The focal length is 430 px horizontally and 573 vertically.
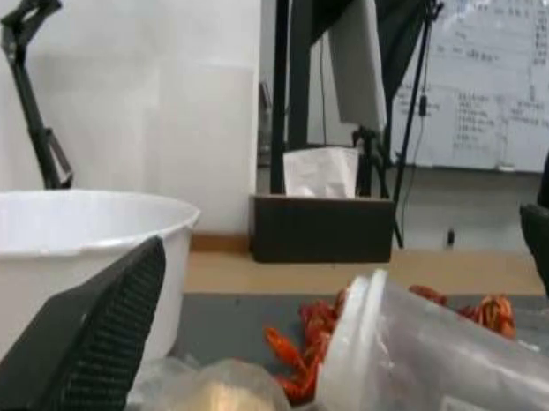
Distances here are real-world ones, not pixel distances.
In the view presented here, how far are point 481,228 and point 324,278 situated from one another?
2687 mm

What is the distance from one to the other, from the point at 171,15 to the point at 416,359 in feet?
2.117

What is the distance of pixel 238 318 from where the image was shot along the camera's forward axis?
0.477 metres

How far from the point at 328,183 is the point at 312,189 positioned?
0.029m

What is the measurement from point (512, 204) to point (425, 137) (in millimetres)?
836

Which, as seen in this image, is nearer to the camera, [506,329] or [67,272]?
[67,272]

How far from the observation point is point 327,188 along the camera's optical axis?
0.744m

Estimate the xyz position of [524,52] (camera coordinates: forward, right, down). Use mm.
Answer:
(2595, 1588, -728)

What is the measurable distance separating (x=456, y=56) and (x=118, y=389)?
2.851 m

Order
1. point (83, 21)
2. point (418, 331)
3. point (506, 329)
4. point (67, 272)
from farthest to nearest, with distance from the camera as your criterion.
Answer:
point (83, 21), point (506, 329), point (67, 272), point (418, 331)

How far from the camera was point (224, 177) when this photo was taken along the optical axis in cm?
75.3

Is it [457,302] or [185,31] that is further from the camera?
[185,31]

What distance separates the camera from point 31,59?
738 millimetres

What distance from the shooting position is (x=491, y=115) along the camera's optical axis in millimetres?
2639

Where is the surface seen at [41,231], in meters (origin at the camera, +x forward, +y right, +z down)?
(0.461, -0.241, 0.020)

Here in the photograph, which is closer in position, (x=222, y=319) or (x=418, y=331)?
(x=418, y=331)

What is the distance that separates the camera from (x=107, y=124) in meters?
0.755

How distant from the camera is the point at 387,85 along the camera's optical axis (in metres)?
1.390

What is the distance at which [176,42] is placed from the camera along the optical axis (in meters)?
0.745

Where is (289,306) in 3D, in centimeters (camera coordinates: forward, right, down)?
(51.3, 1.8, 9.0)

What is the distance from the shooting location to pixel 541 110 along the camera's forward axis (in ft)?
8.667

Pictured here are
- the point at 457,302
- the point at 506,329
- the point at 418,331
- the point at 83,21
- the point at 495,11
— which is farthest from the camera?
the point at 495,11

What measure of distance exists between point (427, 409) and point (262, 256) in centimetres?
47.5
